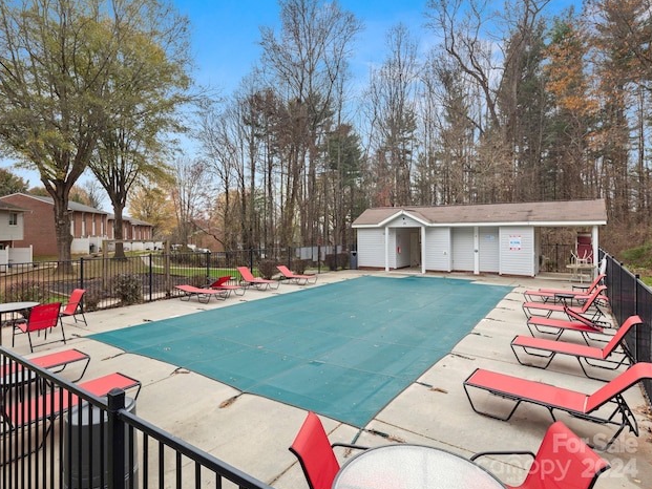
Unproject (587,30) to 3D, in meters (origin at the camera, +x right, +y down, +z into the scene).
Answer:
(13.43, -10.99, 17.77)

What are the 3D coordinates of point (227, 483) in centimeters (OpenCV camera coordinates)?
(-87, 209, 303)

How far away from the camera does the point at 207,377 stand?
16.7 feet

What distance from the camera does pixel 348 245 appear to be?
93.6 ft

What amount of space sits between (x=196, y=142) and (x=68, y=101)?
12103 mm

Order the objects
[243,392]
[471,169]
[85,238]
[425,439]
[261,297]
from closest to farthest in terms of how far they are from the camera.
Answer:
1. [425,439]
2. [243,392]
3. [261,297]
4. [471,169]
5. [85,238]

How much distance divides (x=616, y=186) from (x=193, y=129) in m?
28.3

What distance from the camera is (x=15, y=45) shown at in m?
16.2

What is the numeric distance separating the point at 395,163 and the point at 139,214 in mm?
37721

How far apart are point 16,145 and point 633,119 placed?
33.8 m

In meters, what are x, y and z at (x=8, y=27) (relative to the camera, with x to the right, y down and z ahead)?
(-14.54, -9.94, 15.79)

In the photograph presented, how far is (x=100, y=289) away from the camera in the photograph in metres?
12.0

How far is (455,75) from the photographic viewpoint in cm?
2529

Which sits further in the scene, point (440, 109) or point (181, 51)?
point (440, 109)

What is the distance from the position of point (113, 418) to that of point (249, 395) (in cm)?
311

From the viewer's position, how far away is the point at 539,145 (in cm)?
2362

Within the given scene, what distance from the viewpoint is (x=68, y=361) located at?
15.7 ft

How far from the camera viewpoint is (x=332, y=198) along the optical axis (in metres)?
29.1

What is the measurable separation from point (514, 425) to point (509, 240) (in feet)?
48.5

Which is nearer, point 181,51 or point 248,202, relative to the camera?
point 181,51

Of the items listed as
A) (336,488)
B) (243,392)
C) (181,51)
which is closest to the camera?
(336,488)

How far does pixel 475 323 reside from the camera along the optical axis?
8.12 m

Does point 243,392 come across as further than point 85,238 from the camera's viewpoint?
No
